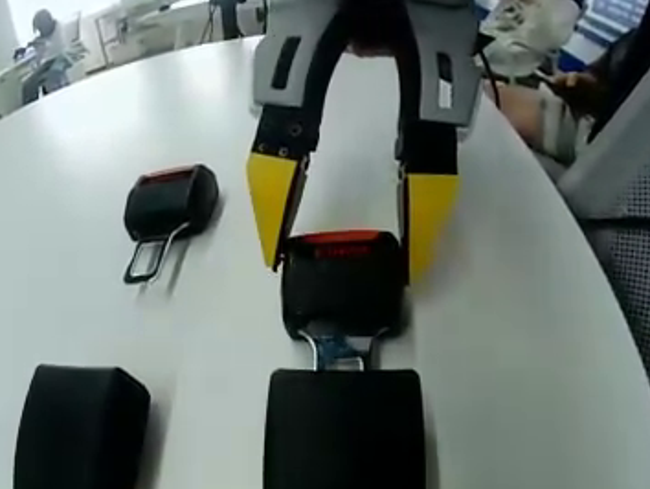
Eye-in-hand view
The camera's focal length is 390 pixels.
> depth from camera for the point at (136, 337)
I'd estimate 163 mm.
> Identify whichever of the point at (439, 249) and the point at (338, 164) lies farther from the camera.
It's the point at (338, 164).
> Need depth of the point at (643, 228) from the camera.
That's 182 mm.
